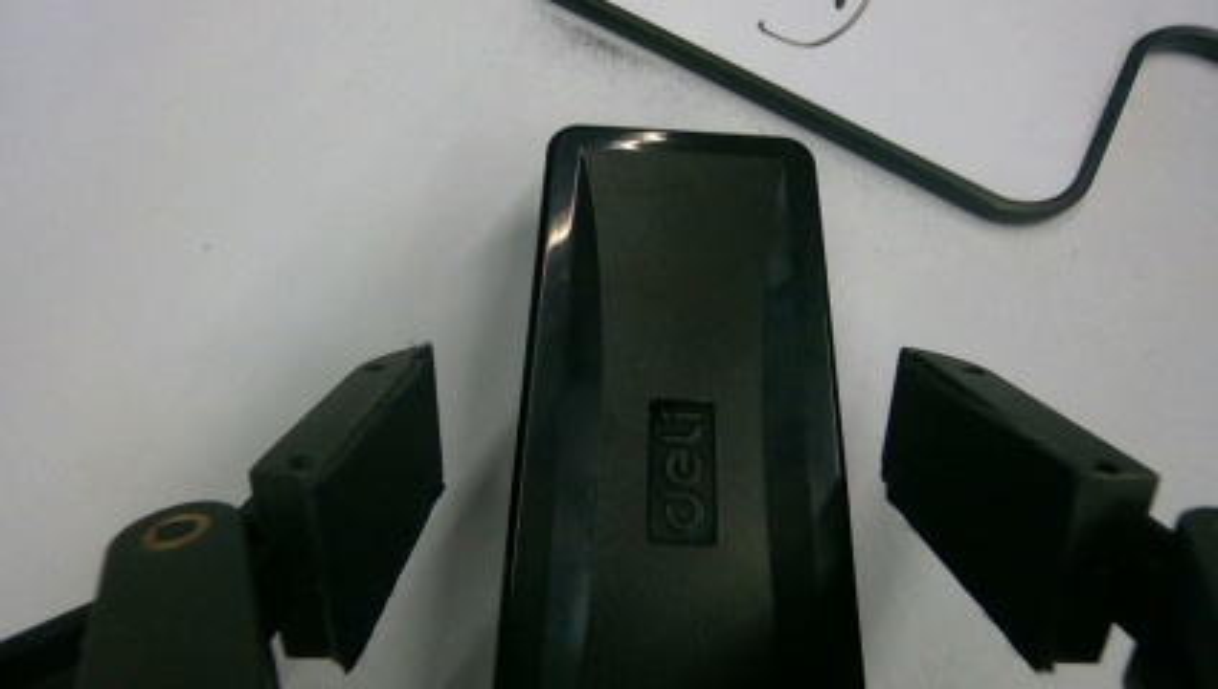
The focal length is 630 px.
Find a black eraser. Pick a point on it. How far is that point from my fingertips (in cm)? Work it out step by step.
Where the fingertips would meet: pixel (662, 386), depth ≈ 11.4 cm
Black eraser: pixel (676, 432), depth ≈ 9.5 cm
Forward = object depth − fingertip depth = 9.5 − 11.4 = -1.9 cm
Right of the fingertips ≈ 0.1 cm
Down from the fingertips ≈ 0.6 cm
Total distance = √(forward² + right² + down²) = √((-1.9)² + 0.1² + 0.6²) = 2.0 cm
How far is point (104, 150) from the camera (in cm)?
14.6
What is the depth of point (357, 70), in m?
0.157
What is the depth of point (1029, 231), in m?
0.143
